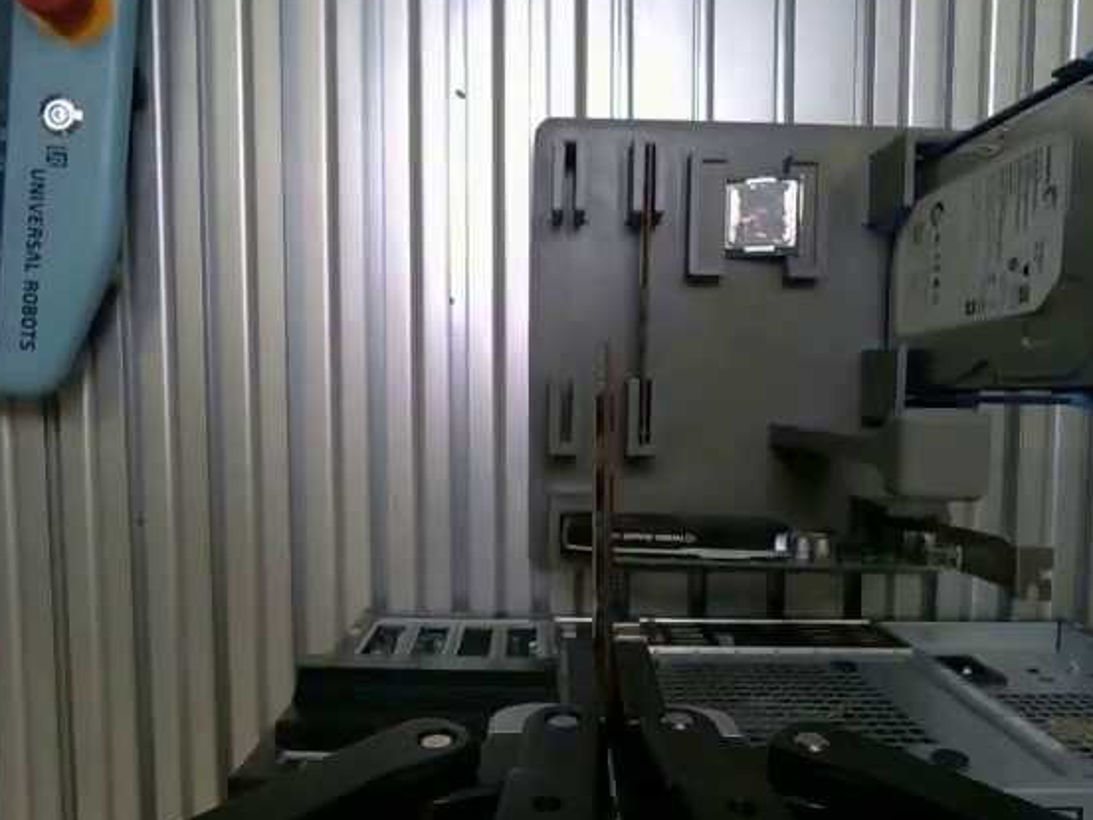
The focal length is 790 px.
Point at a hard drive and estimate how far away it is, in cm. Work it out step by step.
Position in the image: (1000, 250)
Edges: (1031, 107), (1037, 389)
Size in pixels = √((1037 − 1031)² + (389 − 107)²) = 282 px
Real size ≈ 9.9 cm
Distance from the camera = focal length × real size / size in pixels = 790 × 9.9 / 282 = 27.7 cm
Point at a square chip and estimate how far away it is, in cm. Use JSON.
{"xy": [761, 210], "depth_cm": 36.2}
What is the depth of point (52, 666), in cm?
38.8
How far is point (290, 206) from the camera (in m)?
0.375
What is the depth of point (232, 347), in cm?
37.8
